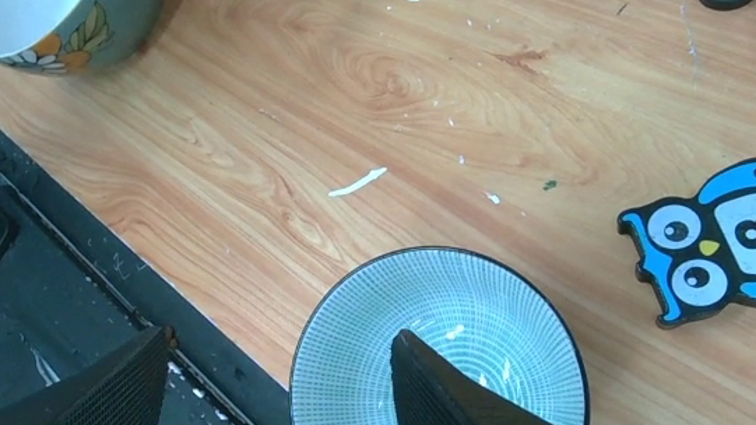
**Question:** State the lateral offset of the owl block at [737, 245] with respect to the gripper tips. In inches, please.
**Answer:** 6.5 inches right

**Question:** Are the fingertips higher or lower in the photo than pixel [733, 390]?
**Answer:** higher

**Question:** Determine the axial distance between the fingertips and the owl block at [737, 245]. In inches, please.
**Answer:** about 2.6 inches

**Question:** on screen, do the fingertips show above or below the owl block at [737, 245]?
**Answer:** below

